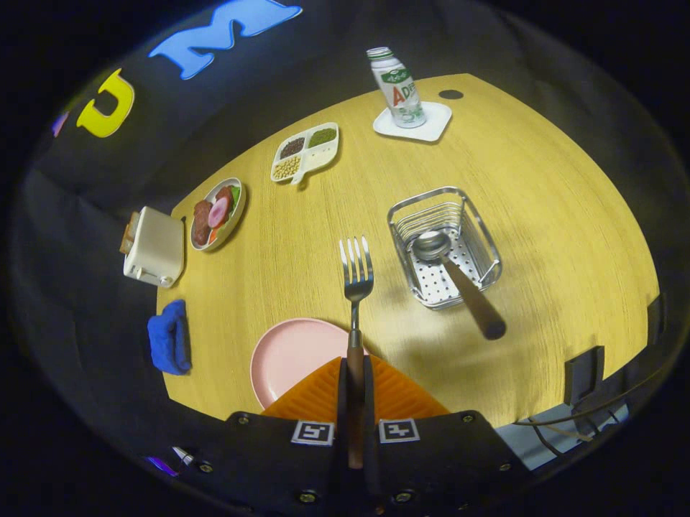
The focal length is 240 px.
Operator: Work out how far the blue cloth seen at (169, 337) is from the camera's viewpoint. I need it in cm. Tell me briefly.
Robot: Depth: 37.8cm.
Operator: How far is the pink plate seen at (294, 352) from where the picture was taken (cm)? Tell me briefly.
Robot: 28.5cm or so.
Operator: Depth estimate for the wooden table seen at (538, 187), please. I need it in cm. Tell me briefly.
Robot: Looks like 23.0cm.
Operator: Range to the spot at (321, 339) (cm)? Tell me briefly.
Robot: Maybe 27.5cm.
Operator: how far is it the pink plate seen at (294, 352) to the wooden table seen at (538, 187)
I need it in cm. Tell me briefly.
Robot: They're about 42.9cm apart.
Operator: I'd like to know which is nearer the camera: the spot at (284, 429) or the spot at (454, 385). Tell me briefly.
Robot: The spot at (284, 429) is in front.
